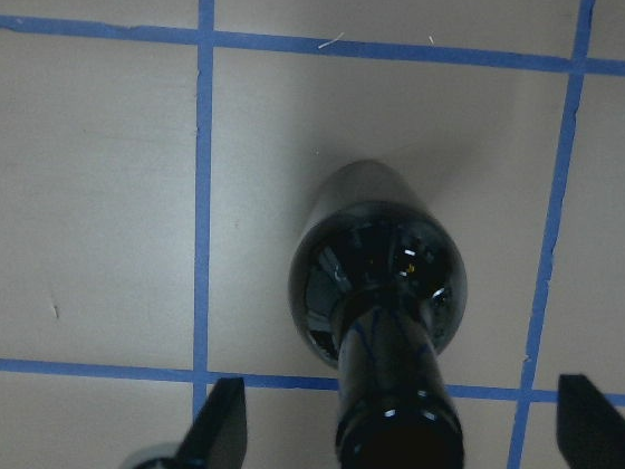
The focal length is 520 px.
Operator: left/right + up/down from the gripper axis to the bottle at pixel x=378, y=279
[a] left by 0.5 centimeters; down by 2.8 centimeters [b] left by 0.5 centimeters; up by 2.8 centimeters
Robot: b
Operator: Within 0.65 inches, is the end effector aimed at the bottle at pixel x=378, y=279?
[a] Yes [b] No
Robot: b
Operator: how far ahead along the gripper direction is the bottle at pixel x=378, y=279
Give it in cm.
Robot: 2.4 centimeters
